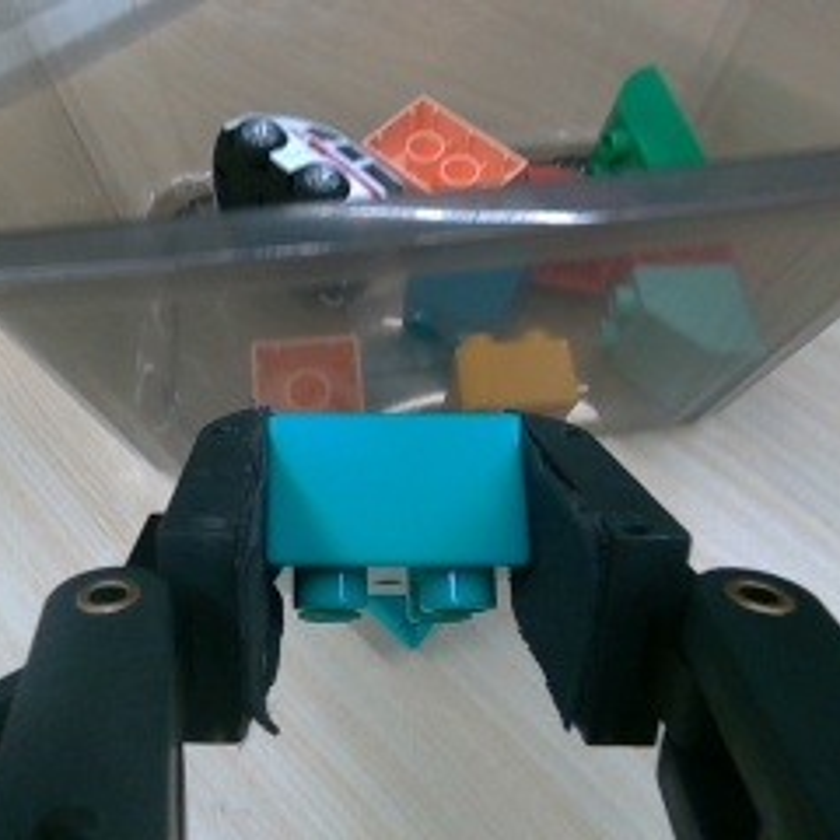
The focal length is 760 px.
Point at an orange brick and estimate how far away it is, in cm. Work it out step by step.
Location: (306, 369)
Edges: (253, 374), (358, 374)
Size in pixels = 358 - 253 = 105 px
True size: about 2.4 cm
Depth = focal length * true size / size in pixels = 760 * 2.4 / 105 = 17.4 cm
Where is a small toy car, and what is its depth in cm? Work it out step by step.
Location: (285, 162)
Edges: (213, 164), (374, 155)
Size in pixels = sqrt((374 - 213)^2 + (164 - 155)^2) = 161 px
True size: about 5.4 cm
Depth = focal length * true size / size in pixels = 760 * 5.4 / 161 = 25.5 cm
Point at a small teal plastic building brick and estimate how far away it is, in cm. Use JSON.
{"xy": [677, 334], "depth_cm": 17.4}
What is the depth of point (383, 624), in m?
0.216
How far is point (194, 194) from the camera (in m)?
0.289
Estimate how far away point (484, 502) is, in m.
0.087
